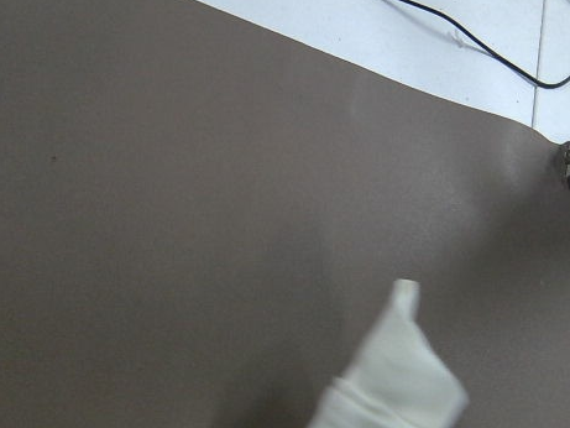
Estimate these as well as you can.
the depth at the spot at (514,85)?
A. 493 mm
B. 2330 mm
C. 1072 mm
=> A
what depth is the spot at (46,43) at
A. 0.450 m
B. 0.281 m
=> B
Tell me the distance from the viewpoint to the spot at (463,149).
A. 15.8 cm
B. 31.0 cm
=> B
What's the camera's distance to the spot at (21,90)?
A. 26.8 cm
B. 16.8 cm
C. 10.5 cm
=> A
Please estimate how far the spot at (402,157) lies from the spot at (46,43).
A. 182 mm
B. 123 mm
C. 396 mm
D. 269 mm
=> A
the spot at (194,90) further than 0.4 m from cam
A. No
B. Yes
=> A
